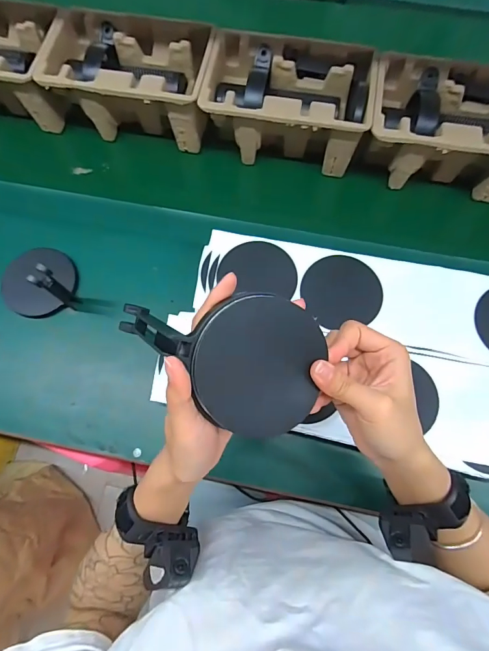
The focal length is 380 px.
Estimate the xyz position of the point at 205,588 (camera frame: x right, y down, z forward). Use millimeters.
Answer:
(-29, 196, 279)

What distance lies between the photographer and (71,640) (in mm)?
303

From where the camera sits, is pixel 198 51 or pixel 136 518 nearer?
pixel 136 518

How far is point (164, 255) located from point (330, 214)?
0.298 m

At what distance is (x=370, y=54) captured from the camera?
51.9 cm

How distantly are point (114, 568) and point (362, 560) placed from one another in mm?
216

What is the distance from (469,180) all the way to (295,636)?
0.614m

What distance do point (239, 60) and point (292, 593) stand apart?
0.642 meters

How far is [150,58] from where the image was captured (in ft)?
1.870

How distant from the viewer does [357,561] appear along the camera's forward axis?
29.3 centimetres

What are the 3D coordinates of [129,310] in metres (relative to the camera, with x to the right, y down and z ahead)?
(-0.096, -0.013, 0.314)

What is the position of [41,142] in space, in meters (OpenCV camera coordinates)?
(-0.335, -0.302, 0.619)

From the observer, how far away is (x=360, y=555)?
30.3cm

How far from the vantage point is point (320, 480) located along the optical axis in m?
0.483

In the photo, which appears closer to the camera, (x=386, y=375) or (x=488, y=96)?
(x=386, y=375)

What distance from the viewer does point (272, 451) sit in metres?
0.507

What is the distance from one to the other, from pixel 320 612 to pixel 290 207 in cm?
58.6

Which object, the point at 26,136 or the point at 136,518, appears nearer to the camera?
the point at 136,518

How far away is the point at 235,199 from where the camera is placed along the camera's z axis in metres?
0.707

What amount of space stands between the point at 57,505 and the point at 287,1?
1246 millimetres

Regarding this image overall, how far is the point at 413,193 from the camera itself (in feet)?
1.977

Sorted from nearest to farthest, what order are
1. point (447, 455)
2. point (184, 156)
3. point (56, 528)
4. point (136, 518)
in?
point (136, 518), point (447, 455), point (184, 156), point (56, 528)

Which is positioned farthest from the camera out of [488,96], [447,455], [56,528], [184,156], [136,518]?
[56,528]
